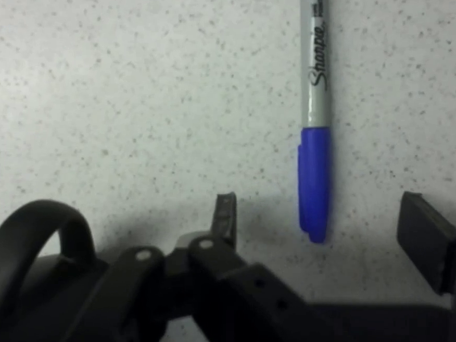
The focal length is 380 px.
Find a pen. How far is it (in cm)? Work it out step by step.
Position in the image: (315, 103)
Opposite edges: (301, 109), (330, 109)
Size in pixels = 330 - 301 = 29 px
Actual size ≈ 1.3 cm
Distance = focal length · actual size / size in pixels = 380 · 1.3 / 29 = 17.0 cm
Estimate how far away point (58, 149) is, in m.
0.19
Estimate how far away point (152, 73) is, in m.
0.18
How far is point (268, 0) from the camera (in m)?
0.17
